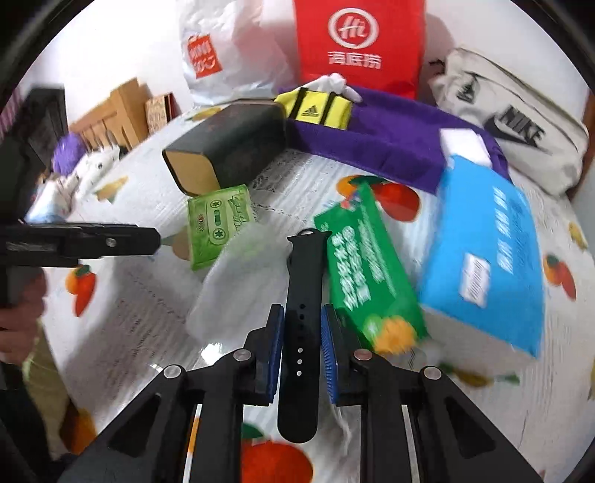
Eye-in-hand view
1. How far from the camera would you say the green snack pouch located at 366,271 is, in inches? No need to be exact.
About 5 inches
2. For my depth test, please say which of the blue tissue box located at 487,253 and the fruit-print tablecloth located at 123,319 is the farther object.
The fruit-print tablecloth
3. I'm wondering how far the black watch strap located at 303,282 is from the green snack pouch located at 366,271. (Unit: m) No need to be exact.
About 0.04 metres
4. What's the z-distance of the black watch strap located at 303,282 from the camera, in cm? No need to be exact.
About 13 centimetres
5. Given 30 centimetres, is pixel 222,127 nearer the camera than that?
Yes
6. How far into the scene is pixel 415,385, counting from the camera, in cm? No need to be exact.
About 6 centimetres
